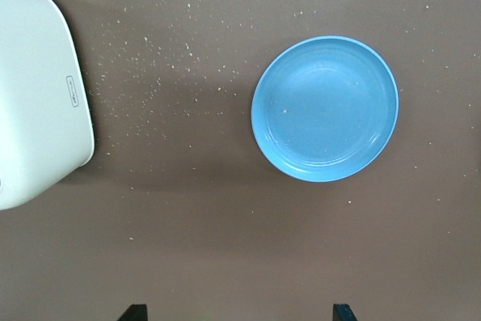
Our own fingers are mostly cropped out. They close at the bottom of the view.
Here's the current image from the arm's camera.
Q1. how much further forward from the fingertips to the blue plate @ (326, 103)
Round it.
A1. Around 11 inches forward.

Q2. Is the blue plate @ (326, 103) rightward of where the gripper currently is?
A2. yes

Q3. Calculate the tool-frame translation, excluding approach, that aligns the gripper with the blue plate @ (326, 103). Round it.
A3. You'd move 4 inches right and 6 inches up.

